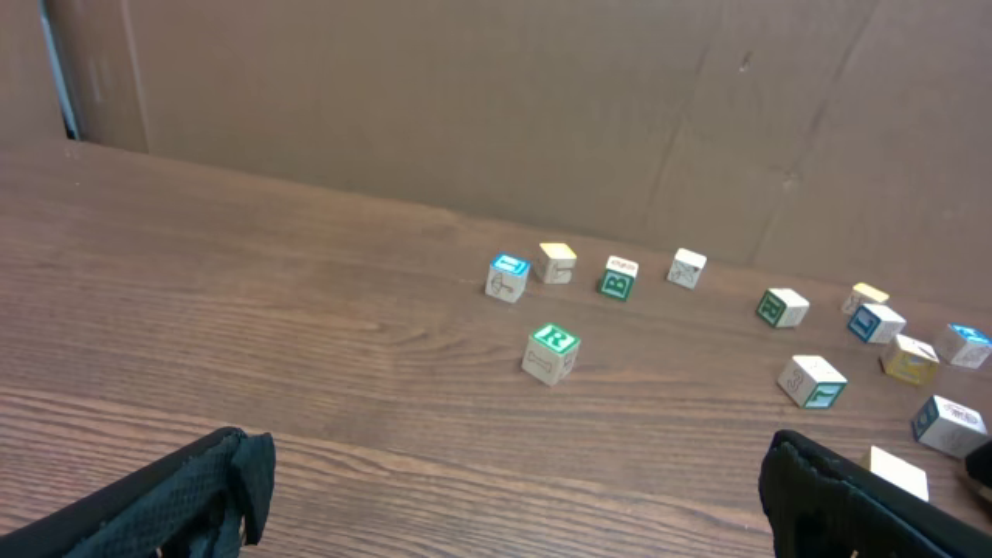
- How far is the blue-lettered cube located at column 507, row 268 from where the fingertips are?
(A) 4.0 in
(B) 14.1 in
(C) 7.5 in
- B
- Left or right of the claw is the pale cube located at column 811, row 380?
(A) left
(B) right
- B
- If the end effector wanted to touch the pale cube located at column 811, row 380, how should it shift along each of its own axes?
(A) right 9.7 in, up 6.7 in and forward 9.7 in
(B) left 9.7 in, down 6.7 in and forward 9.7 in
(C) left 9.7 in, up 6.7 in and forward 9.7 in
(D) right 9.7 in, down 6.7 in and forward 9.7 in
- D
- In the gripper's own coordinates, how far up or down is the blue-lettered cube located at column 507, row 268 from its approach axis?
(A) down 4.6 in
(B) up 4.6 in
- A
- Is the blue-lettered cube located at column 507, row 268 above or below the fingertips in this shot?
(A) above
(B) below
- A
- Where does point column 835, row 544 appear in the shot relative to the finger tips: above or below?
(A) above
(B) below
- B
